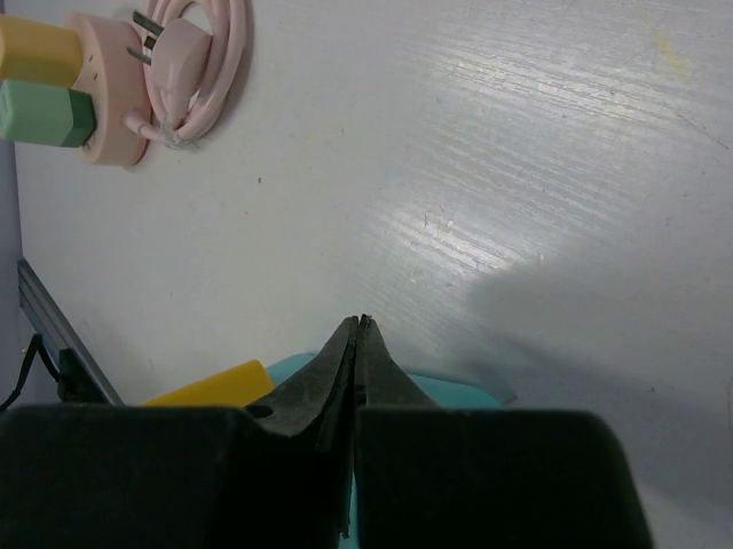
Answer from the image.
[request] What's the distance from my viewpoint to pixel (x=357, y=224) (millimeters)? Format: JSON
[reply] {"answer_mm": 197}
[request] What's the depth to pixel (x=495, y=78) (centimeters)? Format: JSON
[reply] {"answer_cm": 14.7}
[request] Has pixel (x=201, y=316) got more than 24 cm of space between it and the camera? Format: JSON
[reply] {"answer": true}
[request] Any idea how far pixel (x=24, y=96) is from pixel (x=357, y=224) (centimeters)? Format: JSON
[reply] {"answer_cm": 23.2}
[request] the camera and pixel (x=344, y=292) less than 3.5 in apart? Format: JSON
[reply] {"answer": false}
